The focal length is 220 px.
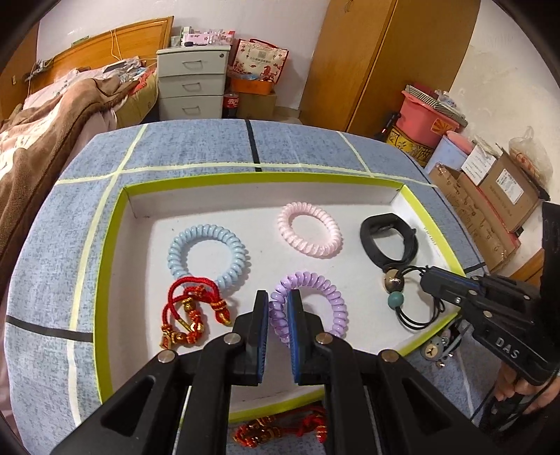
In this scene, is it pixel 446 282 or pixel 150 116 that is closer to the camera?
pixel 446 282

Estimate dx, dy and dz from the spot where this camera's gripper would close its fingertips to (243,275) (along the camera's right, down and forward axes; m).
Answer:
(-0.022, -0.012, 0.010)

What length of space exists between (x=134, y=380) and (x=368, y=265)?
6.82 inches

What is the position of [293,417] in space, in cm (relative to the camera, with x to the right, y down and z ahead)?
(1.0, 9.9, 9.1)

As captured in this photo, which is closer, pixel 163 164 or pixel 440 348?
pixel 440 348

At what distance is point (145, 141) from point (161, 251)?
7.01 inches

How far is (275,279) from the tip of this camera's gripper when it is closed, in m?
0.016

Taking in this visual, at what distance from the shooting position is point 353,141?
31.6 centimetres

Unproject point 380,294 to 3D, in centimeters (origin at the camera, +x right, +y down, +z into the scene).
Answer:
(8.1, 4.2, 15.2)

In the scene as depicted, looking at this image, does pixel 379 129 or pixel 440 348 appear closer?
pixel 440 348

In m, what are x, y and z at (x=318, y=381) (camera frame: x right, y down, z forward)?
(0.015, 0.051, 0.065)

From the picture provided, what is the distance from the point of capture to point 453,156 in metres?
0.654

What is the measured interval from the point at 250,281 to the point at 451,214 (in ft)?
1.114

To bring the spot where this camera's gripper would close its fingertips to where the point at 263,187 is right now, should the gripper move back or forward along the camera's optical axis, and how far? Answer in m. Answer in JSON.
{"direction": "forward", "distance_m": 0.040}

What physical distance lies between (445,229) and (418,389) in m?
0.277

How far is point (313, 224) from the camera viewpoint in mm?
181

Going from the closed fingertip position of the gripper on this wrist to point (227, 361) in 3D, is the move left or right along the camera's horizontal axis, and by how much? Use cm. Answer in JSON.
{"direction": "left", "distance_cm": 1.7}

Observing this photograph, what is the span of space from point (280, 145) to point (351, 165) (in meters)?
0.097

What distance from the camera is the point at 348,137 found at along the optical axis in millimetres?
319

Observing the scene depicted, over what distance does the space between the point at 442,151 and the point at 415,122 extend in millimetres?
185

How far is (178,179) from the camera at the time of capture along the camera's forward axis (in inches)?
5.61

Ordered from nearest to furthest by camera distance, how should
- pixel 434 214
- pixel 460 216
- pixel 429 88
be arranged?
pixel 434 214 → pixel 460 216 → pixel 429 88

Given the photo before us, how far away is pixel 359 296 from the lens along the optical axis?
0.485 ft

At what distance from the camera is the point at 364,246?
0.173 meters

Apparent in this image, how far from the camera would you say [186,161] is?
0.204 metres

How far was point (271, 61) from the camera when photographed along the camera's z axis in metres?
1.058

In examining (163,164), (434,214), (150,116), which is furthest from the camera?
(150,116)
